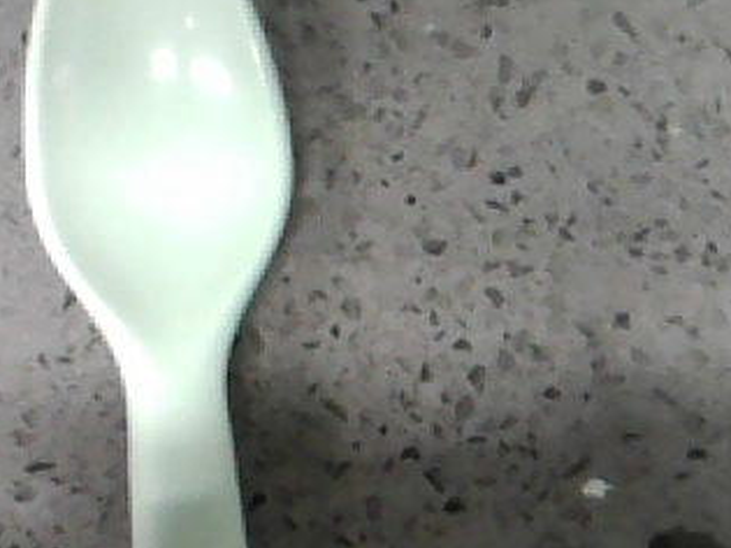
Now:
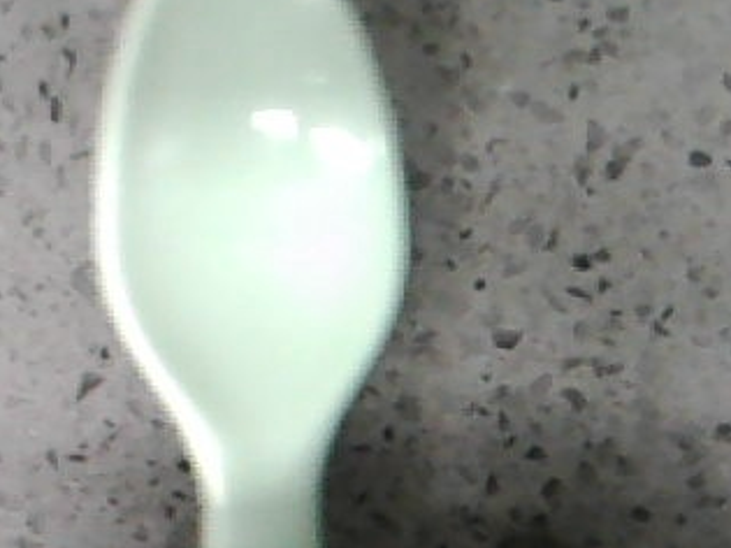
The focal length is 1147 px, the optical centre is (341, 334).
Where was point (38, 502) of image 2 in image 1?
[31, 399]
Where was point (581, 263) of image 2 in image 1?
[497, 179]
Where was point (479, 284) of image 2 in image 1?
[410, 199]
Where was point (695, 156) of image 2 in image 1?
[592, 84]
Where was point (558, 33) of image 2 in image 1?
out of view
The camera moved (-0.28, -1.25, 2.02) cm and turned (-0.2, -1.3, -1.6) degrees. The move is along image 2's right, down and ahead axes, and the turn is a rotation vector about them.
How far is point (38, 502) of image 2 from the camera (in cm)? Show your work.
Match in image 1: (31, 399)
Lens distortion: small
Corrected for the turn = (31, 399) rotated by (0.2, 1.3, 1.6) degrees = (57, 386)
Parallax in y = 386 - 502 = -116 px
Pixels from centre = 386 - 334 = 52 px
Depth = (focal length * move down - pixels from centre * move ahead) / parallax = (1147 * (-1.25) - 52 * 2.02) / (-116) = (-1433.75 - 105.04) / (-116) = -1538.79 / (-116) = 13.3 cm
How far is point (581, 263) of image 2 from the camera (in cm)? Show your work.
Match in image 1: (497, 179)
Lens distortion: small
Corrected for the turn = (497, 179) rotated by (0.2, 1.3, 1.6) degrees = (528, 179)
Parallax in y = 179 - 263 = -84 px
Pixels from centre = 179 - 334 = -155 px
Depth = (focal length * move down - pixels from centre * move ahead) / parallax = (1147 * (-1.25) - (-155) * 2.02) / (-84) = (-1433.75 - (-313.1)) / (-84) = -1120.65 / (-84) = 13.3 cm
